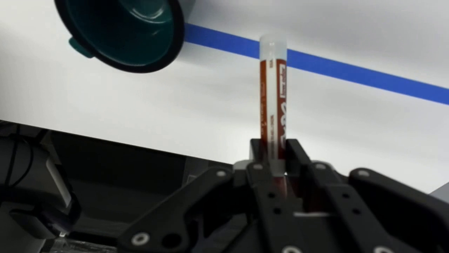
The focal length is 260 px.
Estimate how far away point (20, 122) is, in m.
0.462
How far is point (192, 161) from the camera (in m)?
0.900
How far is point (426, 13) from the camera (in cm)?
26.9
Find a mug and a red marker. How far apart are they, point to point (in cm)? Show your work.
Mug: at (180, 39), depth ≈ 21.9 cm
Red marker: at (272, 95), depth ≈ 15.9 cm
Offset across the image ≈ 8.7 cm
Depth offset = 21.9 − 15.9 = 6.0 cm
Distance = √(offset across the image² + depth offset²) = √(8.7² + 6.0²) = 10.6 cm
